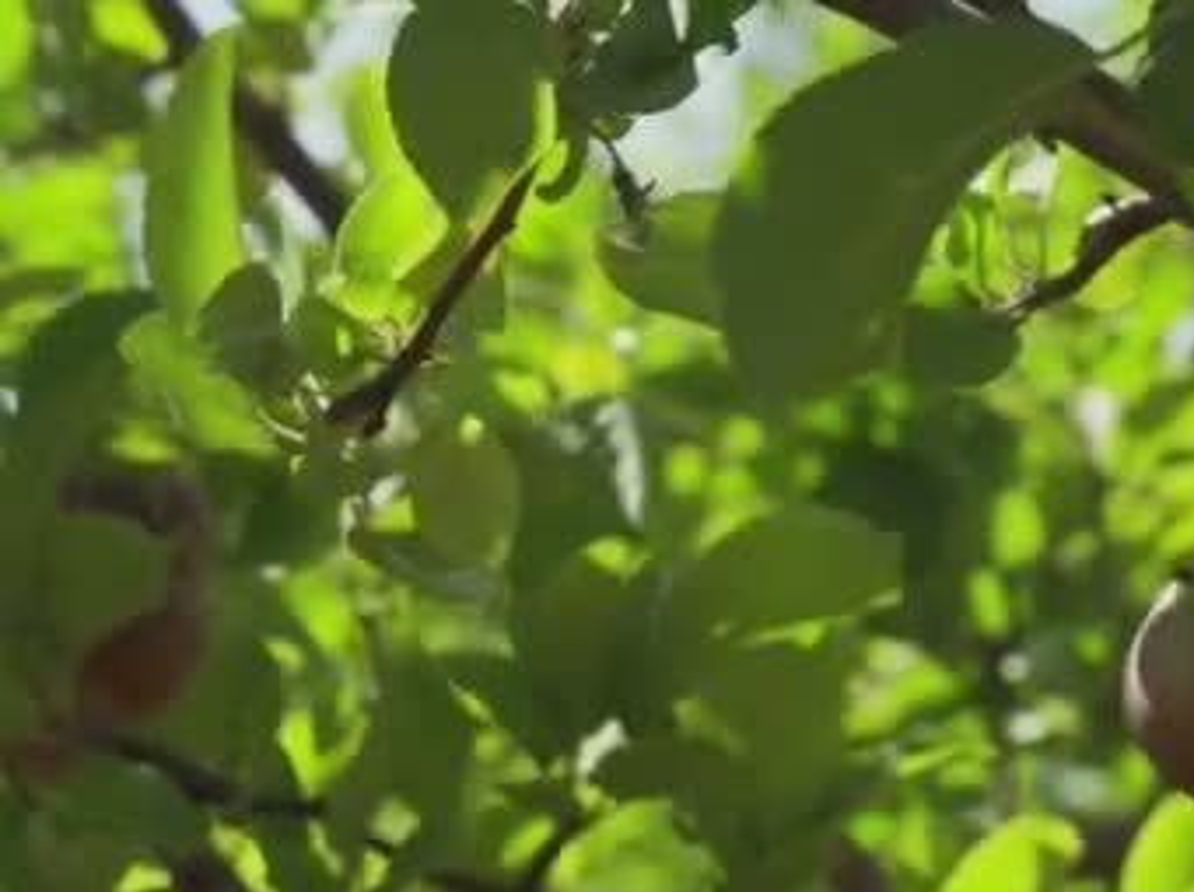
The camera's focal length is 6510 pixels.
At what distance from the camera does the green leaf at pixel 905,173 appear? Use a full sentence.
The depth at the green leaf at pixel 905,173 is 115.7 centimeters.
